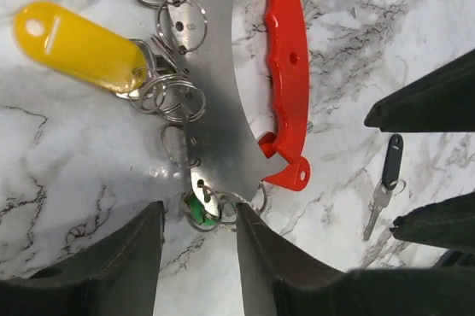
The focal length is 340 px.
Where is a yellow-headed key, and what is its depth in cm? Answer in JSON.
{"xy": [54, 36], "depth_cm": 12.0}
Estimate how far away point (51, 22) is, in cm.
12.0
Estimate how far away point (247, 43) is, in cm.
17.7
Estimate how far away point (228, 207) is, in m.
0.170
